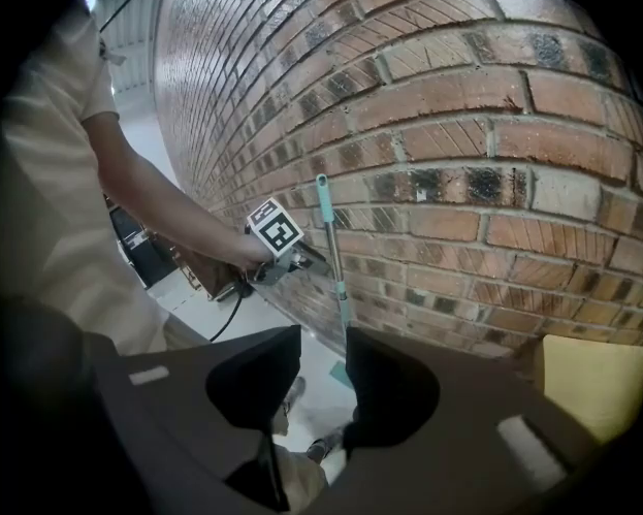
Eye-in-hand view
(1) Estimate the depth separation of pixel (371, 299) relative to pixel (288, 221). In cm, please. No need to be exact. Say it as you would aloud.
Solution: Seventeen centimetres.
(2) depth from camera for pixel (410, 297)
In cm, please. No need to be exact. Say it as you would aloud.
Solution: Thirty-three centimetres.
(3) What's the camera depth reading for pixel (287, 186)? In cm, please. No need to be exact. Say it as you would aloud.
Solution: Thirty-nine centimetres.
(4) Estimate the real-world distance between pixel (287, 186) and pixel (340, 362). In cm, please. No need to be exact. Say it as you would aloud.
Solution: One hundred three centimetres.
